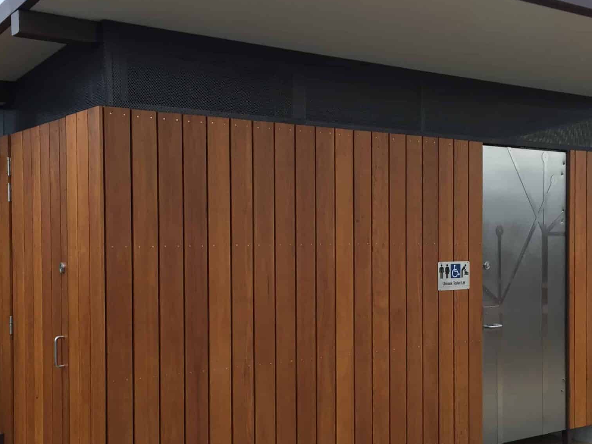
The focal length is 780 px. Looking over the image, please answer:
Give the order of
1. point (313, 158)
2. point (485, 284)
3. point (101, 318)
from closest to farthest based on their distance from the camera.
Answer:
1. point (101, 318)
2. point (313, 158)
3. point (485, 284)

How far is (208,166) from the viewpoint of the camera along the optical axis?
13.8 feet

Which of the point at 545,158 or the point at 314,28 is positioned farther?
the point at 545,158

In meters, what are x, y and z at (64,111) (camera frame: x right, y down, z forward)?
(-1.28, -0.61, 4.32)

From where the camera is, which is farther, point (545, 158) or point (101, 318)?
point (545, 158)

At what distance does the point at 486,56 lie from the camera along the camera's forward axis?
4.90m

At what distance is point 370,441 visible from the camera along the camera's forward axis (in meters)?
4.84

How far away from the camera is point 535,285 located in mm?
5822

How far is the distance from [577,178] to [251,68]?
2.98 m

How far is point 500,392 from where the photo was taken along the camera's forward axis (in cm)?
559

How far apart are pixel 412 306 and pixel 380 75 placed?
1.50 metres

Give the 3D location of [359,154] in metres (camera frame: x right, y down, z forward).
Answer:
(0.39, -0.42, 4.84)

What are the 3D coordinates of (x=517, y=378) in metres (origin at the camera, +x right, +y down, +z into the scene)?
(1.63, 1.15, 5.69)

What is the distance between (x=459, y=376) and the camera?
17.5ft

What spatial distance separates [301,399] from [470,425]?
4.92ft

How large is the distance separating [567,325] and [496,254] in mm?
954

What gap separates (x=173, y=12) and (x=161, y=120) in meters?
0.54

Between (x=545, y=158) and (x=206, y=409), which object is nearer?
(x=206, y=409)

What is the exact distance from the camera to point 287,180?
452 centimetres

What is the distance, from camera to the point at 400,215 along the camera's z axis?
5041 mm

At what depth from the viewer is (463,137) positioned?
5.41 m

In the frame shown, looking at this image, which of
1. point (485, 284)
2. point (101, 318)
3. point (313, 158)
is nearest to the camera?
point (101, 318)

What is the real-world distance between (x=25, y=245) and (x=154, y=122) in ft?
4.28
